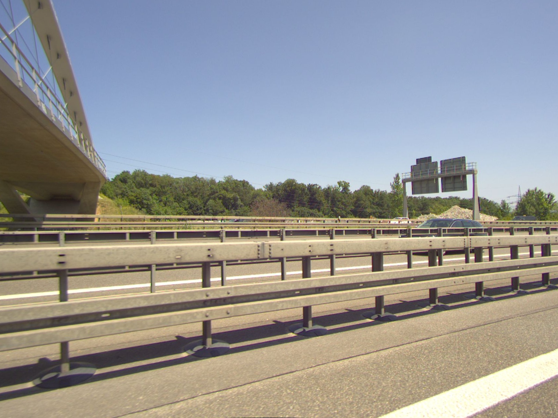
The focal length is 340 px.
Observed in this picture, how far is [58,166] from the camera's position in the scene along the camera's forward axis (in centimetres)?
2995

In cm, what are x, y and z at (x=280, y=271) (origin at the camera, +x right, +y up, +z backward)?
(3, -156, -889)

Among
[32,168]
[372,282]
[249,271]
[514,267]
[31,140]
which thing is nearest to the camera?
[372,282]

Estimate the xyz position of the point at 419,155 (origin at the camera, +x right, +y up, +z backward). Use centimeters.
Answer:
(2303, 843, -5736)

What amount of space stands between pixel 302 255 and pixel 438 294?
3.58 meters

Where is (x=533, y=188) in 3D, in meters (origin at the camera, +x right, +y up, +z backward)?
(56.81, 4.34, -78.60)

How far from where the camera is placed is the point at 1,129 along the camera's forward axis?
677 inches

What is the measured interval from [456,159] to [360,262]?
1890 inches

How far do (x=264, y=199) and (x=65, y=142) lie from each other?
15747 mm

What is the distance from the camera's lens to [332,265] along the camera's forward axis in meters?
10.1

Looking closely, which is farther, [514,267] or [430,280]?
[514,267]

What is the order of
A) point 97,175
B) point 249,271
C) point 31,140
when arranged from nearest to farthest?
point 249,271
point 31,140
point 97,175

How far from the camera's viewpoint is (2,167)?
3016 centimetres

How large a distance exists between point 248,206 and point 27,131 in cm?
1728

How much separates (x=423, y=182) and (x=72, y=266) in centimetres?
5985

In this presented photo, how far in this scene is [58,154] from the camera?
23.9 m

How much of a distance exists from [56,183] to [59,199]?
1238 centimetres

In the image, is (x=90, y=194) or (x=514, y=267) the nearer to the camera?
(x=514, y=267)

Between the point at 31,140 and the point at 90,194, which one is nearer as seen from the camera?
the point at 31,140

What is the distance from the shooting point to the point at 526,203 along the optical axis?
255 ft

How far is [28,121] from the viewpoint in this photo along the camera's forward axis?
51.2ft

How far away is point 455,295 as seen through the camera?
6.47 meters

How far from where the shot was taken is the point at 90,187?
129 ft
